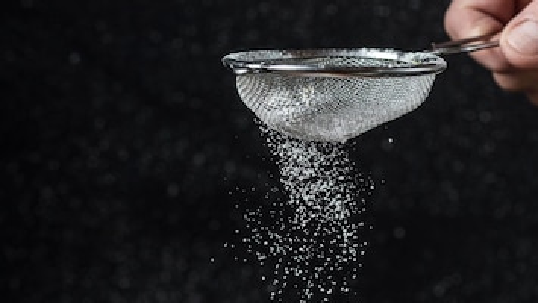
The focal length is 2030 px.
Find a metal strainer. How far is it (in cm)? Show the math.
Location: (338, 87)
Edges: (241, 99), (496, 44)
Size in pixels = √((496 - 241)² + (99 - 44)²) = 261 px
Physical size ≈ 9.6 cm
Distance from the camera = focal length × physical size / size in pixels = 2030 × 9.6 / 261 = 74.7 cm
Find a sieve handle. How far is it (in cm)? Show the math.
Location: (466, 44)
Edges: (431, 49), (499, 40)
Size in pixels = √((499 - 431)² + (49 - 40)²) = 69 px
Physical size ≈ 2.7 cm
Distance from the camera = focal length × physical size / size in pixels = 2030 × 2.7 / 69 = 79.4 cm
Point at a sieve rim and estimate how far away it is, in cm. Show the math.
Location: (331, 67)
Edges: (222, 59), (446, 64)
Size in pixels = √((446 - 222)² + (64 - 59)²) = 224 px
Physical size ≈ 8.2 cm
Distance from the camera = focal length × physical size / size in pixels = 2030 × 8.2 / 224 = 74.3 cm
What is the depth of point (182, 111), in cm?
102.7
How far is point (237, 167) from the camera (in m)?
1.030
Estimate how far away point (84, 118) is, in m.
1.027
